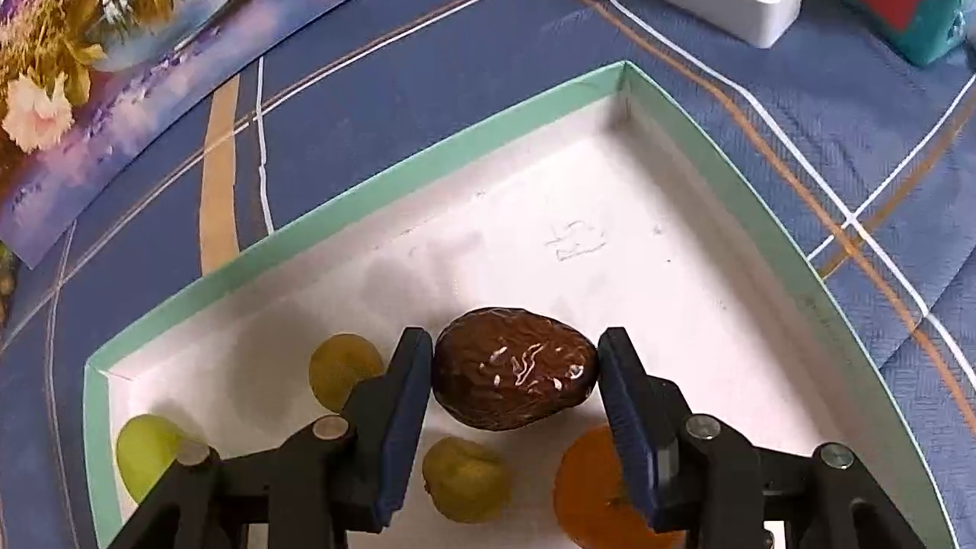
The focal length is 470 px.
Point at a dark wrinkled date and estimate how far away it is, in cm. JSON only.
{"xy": [505, 368], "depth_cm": 11.1}
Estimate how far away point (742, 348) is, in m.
0.129
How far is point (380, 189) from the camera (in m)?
0.162
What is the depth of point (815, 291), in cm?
10.8
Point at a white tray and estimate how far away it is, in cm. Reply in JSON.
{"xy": [586, 207], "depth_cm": 16.6}
